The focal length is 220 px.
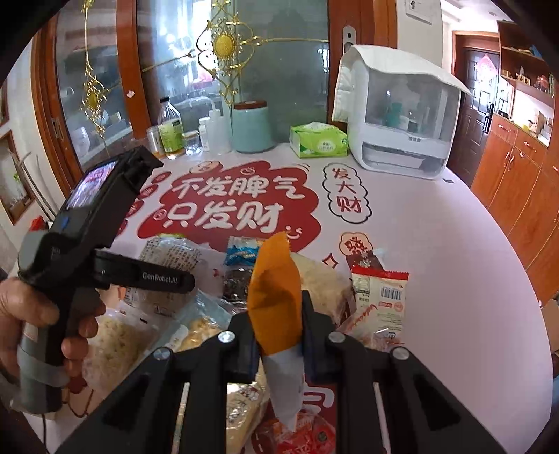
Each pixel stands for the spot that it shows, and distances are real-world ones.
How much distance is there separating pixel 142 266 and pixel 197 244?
0.18 m

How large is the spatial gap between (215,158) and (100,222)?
0.47 metres

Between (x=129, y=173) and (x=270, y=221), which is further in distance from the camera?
(x=270, y=221)

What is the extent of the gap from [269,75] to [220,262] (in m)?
0.54

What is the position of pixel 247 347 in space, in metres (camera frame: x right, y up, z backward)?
(-0.013, -0.042, -0.076)

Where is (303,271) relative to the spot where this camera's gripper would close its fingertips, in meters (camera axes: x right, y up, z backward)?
(0.022, 0.005, -0.084)

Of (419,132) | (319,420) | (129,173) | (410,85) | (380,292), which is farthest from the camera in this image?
(419,132)

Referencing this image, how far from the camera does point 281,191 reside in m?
0.39

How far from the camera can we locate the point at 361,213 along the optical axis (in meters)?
0.34

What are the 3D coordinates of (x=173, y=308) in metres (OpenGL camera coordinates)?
(-0.106, -0.067, -0.184)

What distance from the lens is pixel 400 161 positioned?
16.38 inches

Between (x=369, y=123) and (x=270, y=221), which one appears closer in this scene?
(x=270, y=221)

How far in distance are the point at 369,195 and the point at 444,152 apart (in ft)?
0.80

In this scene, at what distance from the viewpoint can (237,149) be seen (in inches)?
20.99

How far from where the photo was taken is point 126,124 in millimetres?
1235

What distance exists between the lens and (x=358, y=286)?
0.20 metres

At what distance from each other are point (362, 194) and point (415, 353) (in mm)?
290

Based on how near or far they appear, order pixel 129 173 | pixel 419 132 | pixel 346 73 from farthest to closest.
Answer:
pixel 346 73
pixel 419 132
pixel 129 173

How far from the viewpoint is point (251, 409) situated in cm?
12.2

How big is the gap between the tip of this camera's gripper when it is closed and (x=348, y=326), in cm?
8.3

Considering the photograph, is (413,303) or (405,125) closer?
(413,303)

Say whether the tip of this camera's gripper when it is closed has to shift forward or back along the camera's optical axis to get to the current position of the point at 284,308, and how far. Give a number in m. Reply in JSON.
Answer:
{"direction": "back", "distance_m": 0.047}

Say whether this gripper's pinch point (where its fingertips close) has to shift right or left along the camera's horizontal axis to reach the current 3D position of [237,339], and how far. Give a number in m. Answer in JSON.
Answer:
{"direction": "left", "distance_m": 0.018}

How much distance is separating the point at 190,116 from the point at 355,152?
1.671 feet

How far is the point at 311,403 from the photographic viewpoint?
14.9 cm

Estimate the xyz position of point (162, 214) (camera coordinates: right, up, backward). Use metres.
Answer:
(-0.219, 0.048, -0.353)

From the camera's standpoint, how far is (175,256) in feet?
0.67
